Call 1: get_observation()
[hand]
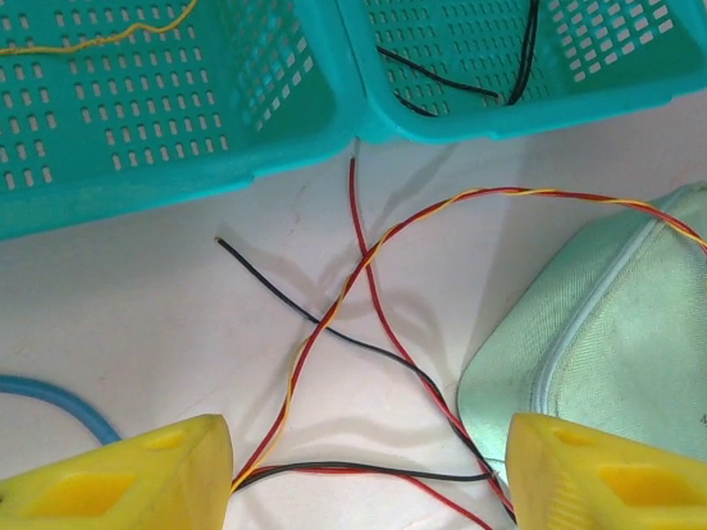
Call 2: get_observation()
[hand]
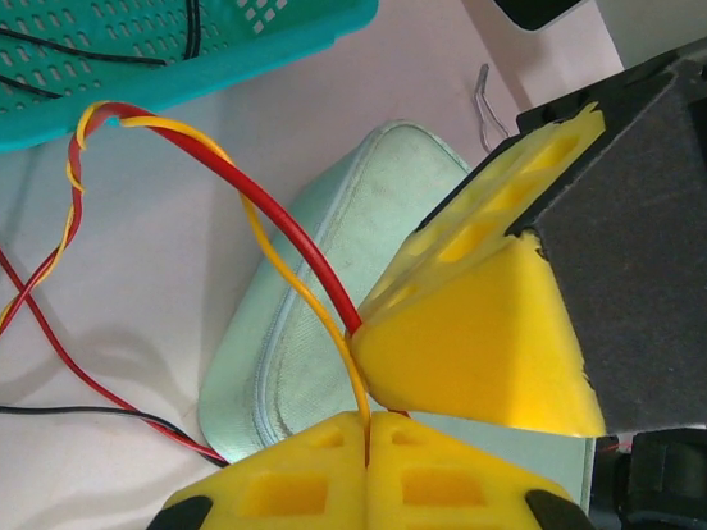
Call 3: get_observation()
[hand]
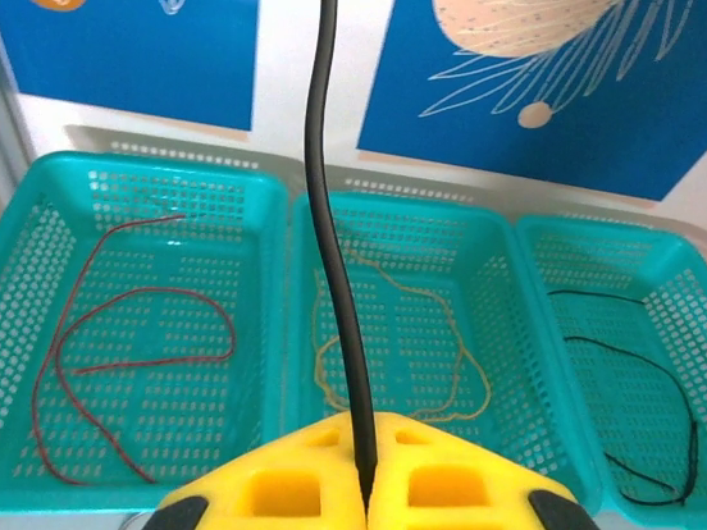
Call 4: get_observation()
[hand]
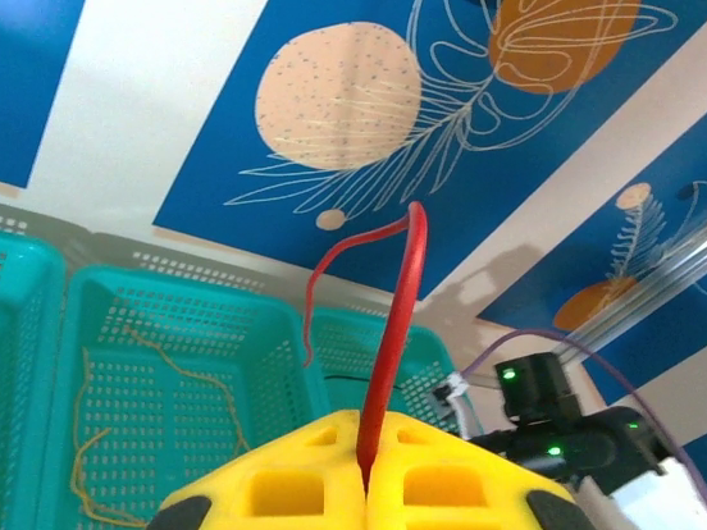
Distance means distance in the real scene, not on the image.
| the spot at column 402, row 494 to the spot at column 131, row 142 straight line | 50.3 cm |
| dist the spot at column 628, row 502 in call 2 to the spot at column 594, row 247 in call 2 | 38.1 cm |
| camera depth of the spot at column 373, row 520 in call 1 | 30.9 cm |
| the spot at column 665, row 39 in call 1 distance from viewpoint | 34.0 cm |
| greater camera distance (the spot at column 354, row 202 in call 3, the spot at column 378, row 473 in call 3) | the spot at column 354, row 202 in call 3 |
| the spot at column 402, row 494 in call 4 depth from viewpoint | 6.6 cm |
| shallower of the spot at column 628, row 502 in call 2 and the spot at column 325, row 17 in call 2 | the spot at column 325, row 17 in call 2 |
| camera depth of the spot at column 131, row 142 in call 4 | 49.1 cm |
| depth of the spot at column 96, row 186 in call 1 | 19.0 cm |
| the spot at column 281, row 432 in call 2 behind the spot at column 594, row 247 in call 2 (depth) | 15.2 cm |
